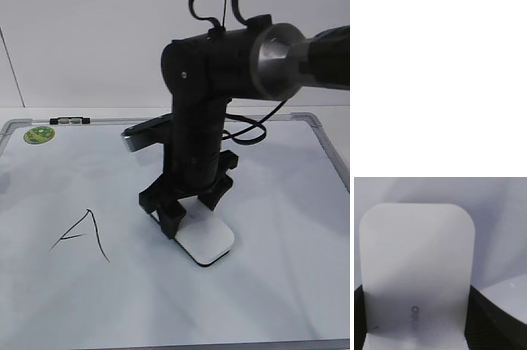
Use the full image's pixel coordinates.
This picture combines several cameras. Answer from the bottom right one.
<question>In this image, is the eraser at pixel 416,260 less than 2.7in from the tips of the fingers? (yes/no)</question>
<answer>yes</answer>
